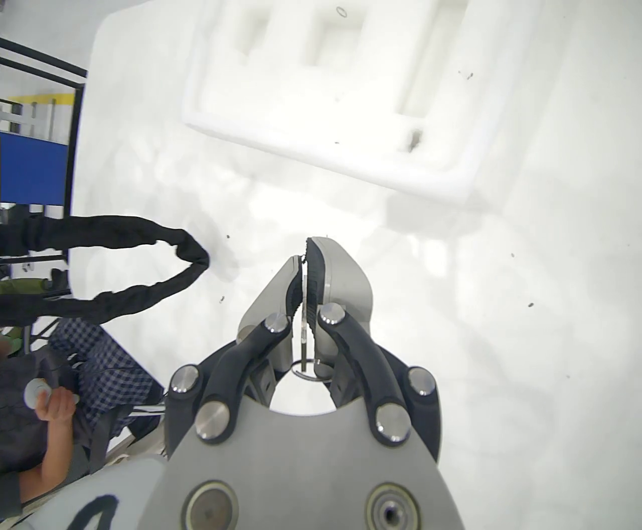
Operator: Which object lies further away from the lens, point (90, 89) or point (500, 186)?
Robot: Point (90, 89).
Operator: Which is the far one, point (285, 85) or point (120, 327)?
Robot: Point (120, 327).
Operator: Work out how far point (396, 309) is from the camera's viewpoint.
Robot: Around 21.4cm.
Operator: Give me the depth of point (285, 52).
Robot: Around 20.8cm.
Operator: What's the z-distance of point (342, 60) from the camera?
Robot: Around 18.9cm.
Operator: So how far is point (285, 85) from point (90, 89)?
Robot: Around 51.1cm.
